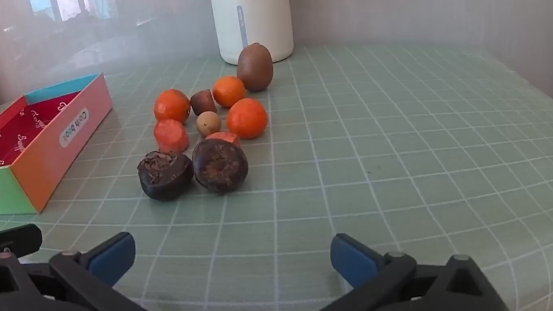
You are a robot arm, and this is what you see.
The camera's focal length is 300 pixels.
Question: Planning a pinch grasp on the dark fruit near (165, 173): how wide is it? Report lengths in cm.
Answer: about 4.3 centimeters

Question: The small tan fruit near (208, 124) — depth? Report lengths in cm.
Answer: about 29.4 centimeters

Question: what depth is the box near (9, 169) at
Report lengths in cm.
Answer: about 20.8 centimeters

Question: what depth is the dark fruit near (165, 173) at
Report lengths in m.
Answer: about 0.226 meters

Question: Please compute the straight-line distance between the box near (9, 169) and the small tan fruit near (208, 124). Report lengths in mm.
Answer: about 193 millimeters

